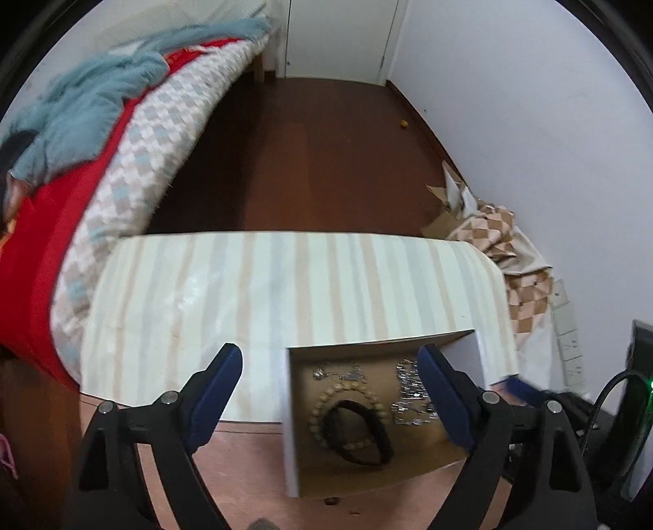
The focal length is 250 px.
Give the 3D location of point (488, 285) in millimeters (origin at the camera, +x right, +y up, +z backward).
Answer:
(227, -12, -304)

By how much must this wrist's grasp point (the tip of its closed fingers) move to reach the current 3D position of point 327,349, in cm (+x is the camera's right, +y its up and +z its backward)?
(-0.1, -2.3, -6.1)

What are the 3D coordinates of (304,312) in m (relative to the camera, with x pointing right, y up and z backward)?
(-0.026, -0.038, -0.264)

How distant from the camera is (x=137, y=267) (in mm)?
255

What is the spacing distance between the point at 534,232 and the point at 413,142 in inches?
35.62

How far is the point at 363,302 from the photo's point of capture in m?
0.277

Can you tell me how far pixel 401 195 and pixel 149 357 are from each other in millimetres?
1054

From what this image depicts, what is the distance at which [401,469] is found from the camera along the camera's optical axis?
16.6cm

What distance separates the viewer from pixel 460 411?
0.069 metres

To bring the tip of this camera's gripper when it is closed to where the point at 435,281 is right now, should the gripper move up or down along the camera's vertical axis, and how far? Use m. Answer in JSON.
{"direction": "up", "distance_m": 0.028}

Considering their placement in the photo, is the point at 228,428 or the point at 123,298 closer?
the point at 228,428

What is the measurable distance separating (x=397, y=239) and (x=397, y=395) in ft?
0.645

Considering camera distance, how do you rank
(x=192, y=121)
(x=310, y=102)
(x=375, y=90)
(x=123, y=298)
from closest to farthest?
(x=123, y=298)
(x=192, y=121)
(x=310, y=102)
(x=375, y=90)

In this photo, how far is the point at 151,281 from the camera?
25.1 cm

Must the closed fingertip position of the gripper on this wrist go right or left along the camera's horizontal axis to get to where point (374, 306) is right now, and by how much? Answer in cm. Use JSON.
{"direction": "right", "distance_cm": 5.1}

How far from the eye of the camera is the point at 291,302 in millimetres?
266

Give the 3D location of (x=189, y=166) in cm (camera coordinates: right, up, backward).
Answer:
(-64.2, 51.0, -95.0)

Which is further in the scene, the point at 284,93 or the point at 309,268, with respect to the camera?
the point at 284,93

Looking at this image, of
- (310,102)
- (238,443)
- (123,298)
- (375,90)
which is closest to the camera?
(238,443)

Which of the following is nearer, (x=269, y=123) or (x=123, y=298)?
(x=123, y=298)

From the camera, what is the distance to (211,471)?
0.172m

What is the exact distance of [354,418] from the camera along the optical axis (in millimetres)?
217

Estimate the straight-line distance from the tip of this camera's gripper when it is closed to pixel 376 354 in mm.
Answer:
120

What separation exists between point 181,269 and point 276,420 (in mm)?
202

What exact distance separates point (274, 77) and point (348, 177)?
1.417m

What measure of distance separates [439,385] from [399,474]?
0.138m

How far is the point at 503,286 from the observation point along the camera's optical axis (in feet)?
1.002
